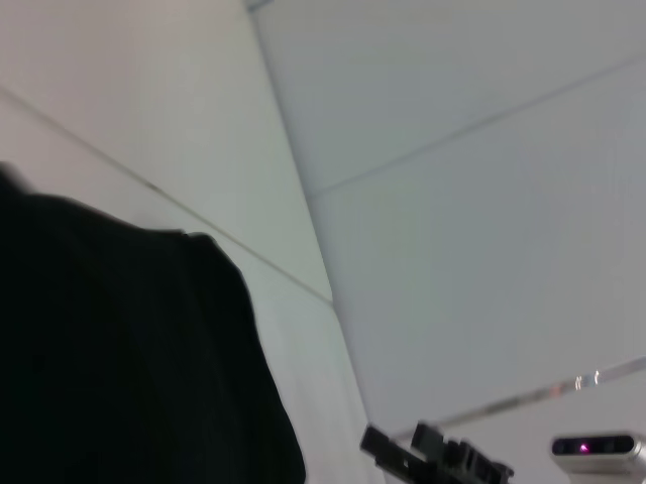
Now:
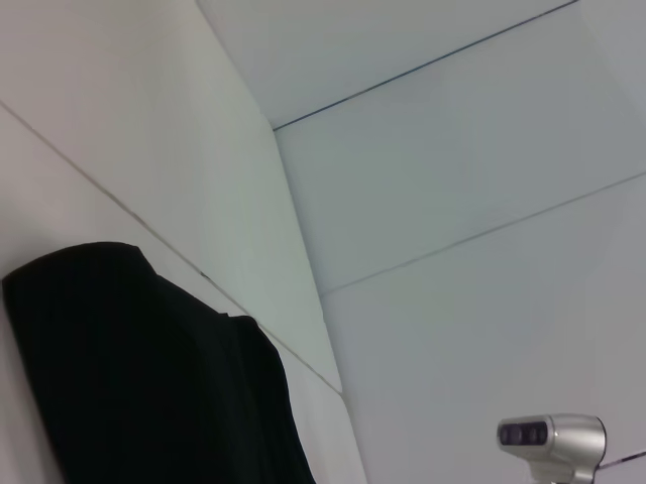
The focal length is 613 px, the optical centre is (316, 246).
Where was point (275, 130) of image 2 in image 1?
[251, 11]
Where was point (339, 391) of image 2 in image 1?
[329, 300]
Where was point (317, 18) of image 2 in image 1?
out of view
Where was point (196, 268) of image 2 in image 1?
[138, 179]
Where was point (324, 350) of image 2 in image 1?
[311, 257]
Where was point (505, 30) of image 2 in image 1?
out of view
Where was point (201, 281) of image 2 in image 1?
[145, 195]
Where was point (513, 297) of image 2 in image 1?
[515, 192]
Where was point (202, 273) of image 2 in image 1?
[147, 185]
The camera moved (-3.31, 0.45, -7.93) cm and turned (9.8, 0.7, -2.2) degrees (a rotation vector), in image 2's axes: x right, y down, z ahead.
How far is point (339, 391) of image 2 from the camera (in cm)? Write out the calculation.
In image 1: (329, 300)
Lens distortion: small
Corrected for the turn = (329, 300) rotated by (-9.8, -0.7, 2.2) degrees = (318, 409)
Disparity in x = 318 - 339 = -21 px
Pixels from centre = 318 - 316 = 2 px
Depth = (focal length · move right - pixels from centre · move ahead) / disparity = (613 · (-3.31) - 2 · (-7.93)) / (-21) = (-2029.03 - (-15.86)) / (-21) = -2013.17 / (-21) = 95.9 cm
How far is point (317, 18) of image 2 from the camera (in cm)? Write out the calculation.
In image 1: out of view, so can't triangulate
Depth by eye ≈ 104.4 cm
